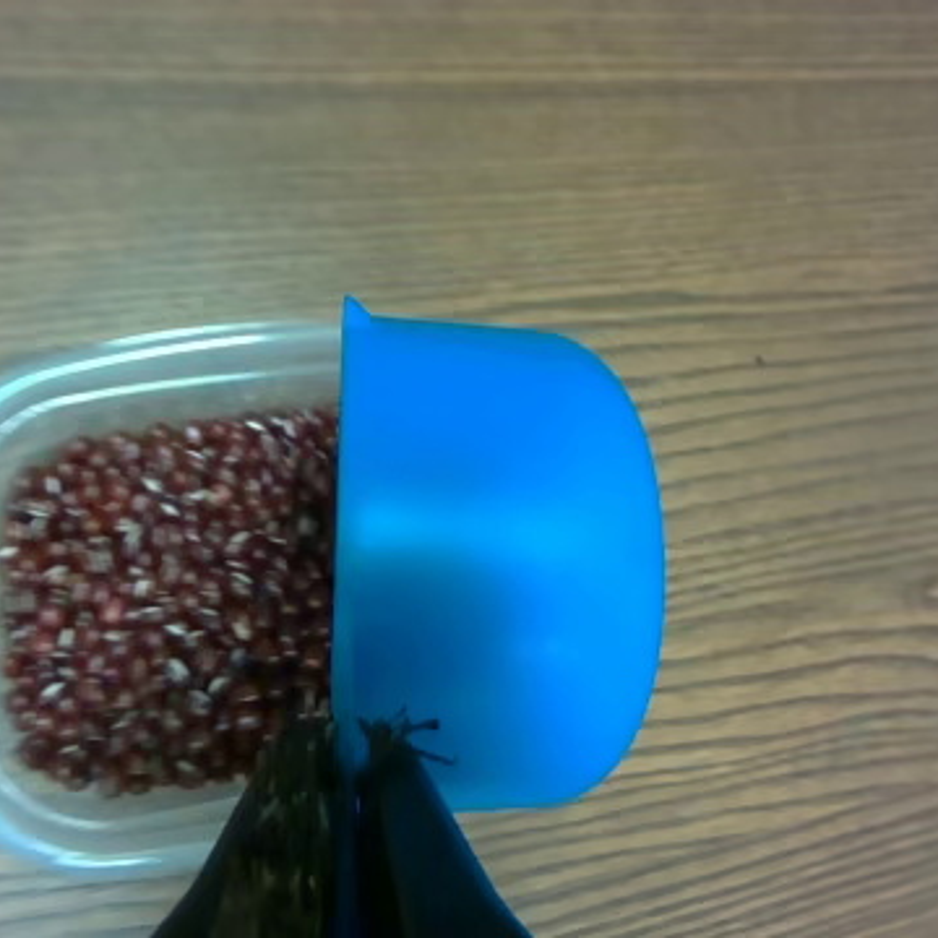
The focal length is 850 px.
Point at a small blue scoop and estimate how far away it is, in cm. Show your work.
Position in the image: (501, 543)
Endpoints: (338, 551), (664, 562)
Span in pixels = √((664 − 338)² + (562 − 551)²) = 326 px
Physical span ≈ 3.8 cm
Depth = focal length × physical span / span in pixels = 850 × 3.8 / 326 = 9.9 cm
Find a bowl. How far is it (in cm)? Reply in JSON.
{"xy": [222, 368], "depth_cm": 20.6}
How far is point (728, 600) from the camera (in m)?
0.293
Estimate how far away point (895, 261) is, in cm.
33.3
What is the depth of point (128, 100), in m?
0.281
